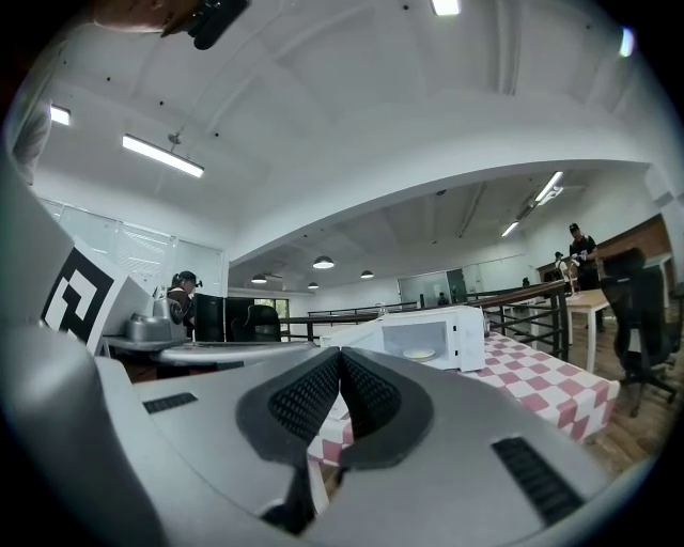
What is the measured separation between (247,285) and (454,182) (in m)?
6.212

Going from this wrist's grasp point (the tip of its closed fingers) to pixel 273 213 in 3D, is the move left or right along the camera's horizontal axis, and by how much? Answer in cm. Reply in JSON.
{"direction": "left", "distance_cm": 118.0}

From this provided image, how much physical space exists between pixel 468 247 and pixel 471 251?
0.602 ft

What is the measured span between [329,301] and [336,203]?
180.68 inches

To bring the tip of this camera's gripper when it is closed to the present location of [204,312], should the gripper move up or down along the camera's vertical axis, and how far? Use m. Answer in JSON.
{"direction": "down", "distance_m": 0.303}

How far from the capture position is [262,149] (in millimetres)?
2254

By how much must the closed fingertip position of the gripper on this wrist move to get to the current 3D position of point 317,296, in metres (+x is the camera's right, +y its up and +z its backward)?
(-0.980, -0.982, -6.081)

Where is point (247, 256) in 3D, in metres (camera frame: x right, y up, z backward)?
(-1.849, 0.253, -2.840)

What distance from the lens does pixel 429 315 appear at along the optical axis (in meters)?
0.611

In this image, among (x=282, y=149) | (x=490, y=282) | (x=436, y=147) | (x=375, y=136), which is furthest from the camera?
(x=490, y=282)

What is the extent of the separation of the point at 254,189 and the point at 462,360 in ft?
13.380

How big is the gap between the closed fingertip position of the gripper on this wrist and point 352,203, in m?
1.824

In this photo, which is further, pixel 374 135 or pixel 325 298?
pixel 325 298

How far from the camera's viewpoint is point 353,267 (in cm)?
612.6

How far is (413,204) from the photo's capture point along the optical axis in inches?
148.66

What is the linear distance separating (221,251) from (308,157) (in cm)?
247.9

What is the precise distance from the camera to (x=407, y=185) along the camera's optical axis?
1.452 meters

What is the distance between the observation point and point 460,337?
51.8 cm

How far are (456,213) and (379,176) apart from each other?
3.742 meters

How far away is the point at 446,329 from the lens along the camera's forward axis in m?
0.584

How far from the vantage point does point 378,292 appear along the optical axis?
5545 mm

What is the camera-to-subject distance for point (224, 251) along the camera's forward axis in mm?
2891

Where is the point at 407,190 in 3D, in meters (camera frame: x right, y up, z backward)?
(0.655, 0.808, -1.479)

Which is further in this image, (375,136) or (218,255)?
(218,255)

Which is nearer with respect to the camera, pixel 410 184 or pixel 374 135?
pixel 410 184

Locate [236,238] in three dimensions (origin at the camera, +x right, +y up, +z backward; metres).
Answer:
(-2.292, 0.673, -3.072)

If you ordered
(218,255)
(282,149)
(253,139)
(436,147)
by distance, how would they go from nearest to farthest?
1. (436,147)
2. (253,139)
3. (282,149)
4. (218,255)
